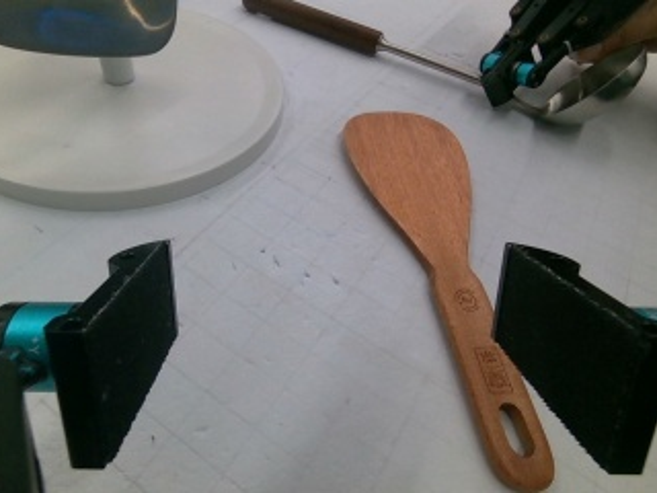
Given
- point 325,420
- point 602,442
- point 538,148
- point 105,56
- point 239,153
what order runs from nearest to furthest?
point 602,442
point 325,420
point 105,56
point 239,153
point 538,148

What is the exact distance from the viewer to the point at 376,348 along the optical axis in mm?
199

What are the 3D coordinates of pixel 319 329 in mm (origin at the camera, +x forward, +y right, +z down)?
(199, -5, 37)

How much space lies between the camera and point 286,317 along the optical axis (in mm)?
200

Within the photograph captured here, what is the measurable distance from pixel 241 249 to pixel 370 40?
0.23 meters

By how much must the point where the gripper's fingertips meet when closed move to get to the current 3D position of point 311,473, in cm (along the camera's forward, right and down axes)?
(4.7, -0.7, 7.5)

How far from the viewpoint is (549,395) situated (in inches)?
3.51

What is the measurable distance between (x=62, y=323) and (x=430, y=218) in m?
0.21

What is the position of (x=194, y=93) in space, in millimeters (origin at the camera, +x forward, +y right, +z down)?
(274, -85, -96)

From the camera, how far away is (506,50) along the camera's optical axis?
1.079 ft

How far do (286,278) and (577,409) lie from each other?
14.7 cm

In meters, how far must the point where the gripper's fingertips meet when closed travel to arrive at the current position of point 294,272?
0.10

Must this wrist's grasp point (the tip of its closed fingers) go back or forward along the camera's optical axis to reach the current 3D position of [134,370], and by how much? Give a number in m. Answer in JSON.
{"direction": "back", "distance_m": 0.037}

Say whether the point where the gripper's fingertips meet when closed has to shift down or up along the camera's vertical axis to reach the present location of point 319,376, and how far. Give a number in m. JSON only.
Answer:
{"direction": "down", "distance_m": 0.047}

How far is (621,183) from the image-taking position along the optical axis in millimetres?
311

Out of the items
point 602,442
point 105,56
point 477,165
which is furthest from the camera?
point 477,165

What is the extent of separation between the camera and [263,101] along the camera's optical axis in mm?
282

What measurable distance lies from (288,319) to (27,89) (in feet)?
0.69

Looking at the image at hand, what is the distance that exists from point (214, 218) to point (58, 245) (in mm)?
75

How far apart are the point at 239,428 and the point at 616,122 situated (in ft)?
1.19

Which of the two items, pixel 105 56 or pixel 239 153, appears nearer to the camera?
pixel 105 56

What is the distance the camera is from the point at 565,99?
32.5 centimetres

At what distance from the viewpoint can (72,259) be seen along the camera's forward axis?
0.20m

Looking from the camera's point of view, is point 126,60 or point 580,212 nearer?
point 126,60

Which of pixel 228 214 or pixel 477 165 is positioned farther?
pixel 477 165

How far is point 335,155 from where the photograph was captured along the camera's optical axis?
27.8cm

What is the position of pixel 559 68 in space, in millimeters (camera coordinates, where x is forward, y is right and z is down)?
(343, 170, -132)
